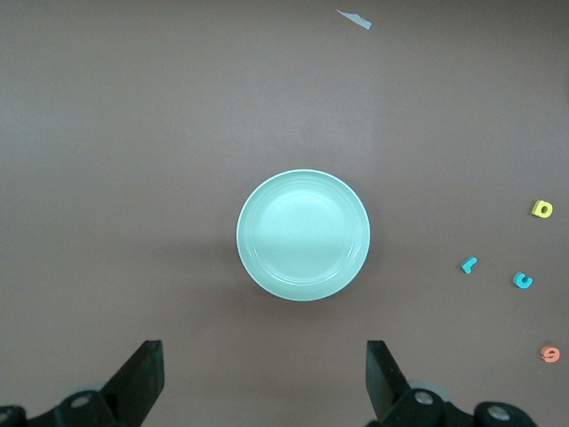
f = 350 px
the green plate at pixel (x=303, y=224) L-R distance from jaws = 35 mm to the right
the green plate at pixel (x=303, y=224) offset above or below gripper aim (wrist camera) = 19 mm up
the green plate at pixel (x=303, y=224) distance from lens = 528 mm
